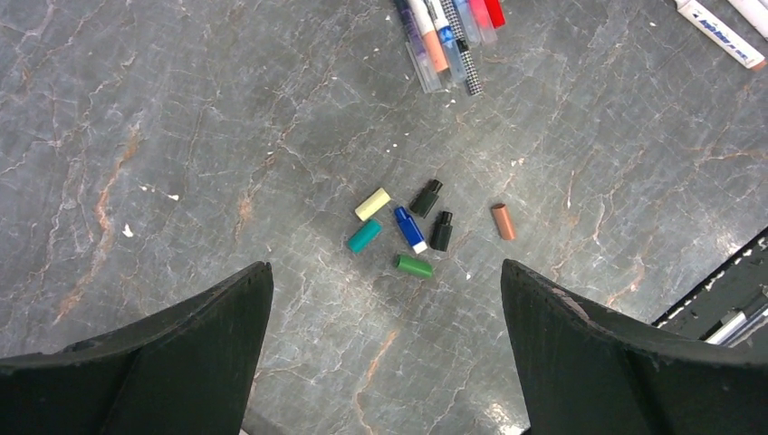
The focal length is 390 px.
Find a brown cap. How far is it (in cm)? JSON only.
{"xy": [500, 210], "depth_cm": 33.4}
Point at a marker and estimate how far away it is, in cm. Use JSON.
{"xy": [436, 56], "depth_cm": 31.1}
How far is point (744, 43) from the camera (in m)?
0.336
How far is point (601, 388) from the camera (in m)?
0.077
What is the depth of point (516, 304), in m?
0.128
